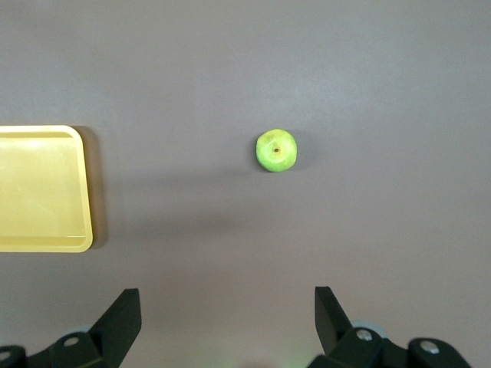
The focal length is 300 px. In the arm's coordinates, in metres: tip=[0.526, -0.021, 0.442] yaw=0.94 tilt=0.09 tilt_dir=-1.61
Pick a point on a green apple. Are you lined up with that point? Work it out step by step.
Green apple: at (277, 145)
Where the gripper would land: (256, 177)
Gap right in the picture ~ 0.040 m
Gap up in the picture ~ 0.067 m
Picture right, in the arm's axes = (cos(yaw), sin(yaw)) = (cos(0.94), sin(0.94)) = (0.590, 0.808)
Picture up, in the arm's axes = (-sin(yaw), cos(yaw)) = (-0.808, 0.590)
Move = gap right * picture right + gap up * picture up = 0.040 * (0.590, 0.808) + 0.067 * (-0.808, 0.590) = (-0.031, 0.072) m
Goal = tip + move = (0.526, -0.021) + (-0.031, 0.072) = (0.495, 0.051) m
Distance to move = sqrt((-0.031)**2 + 0.072**2) = 0.078 m
Lined up (within 0.02 m)? 0.078 >= 0.02, so no
